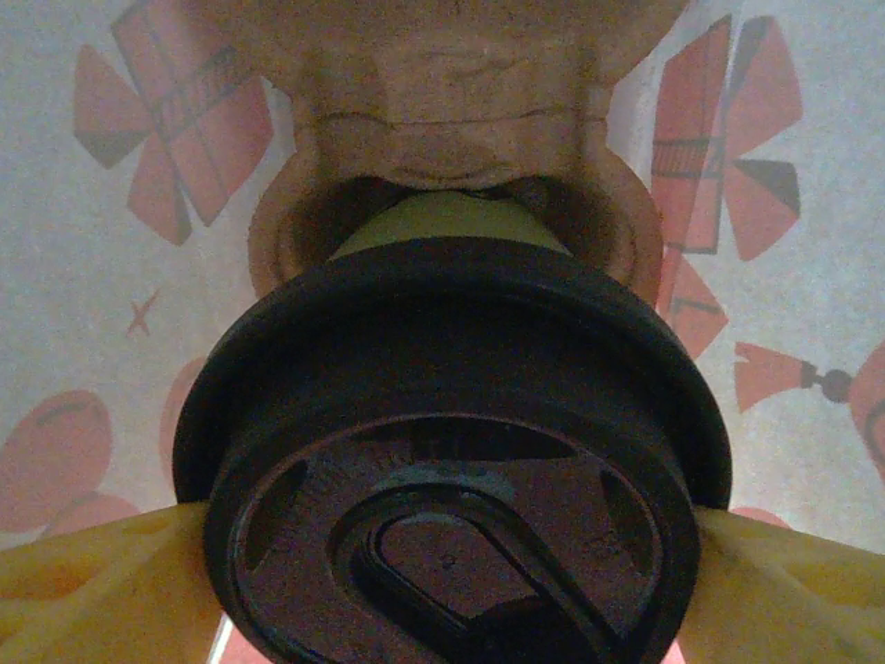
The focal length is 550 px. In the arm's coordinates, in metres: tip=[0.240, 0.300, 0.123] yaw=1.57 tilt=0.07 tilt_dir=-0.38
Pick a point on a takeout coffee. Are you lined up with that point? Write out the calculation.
Takeout coffee: pixel (458, 401)
Going straight down, the gripper lands at: (447, 526)
Error right in the image ≈ 0.001 m
Error up in the image ≈ 0.038 m
Image right, in the arm's axes = (cos(yaw), sin(yaw)) = (cos(1.57), sin(1.57)) = (0.001, 1.000)
Image up, in the arm's axes = (-sin(yaw), cos(yaw)) = (-1.000, 0.001)
Move = error right × image right + error up × image up = 0.001 × (0.001, 1.000) + 0.038 × (-1.000, 0.001) = (-0.038, 0.001) m
New position = tip + move = (0.240, 0.300) + (-0.038, 0.001) = (0.202, 0.301) m
Distance to move = √((-0.038)² + 0.001²) = 0.038 m
Lined up (within 0.02 m)? 0.038 ≥ 0.02, so no
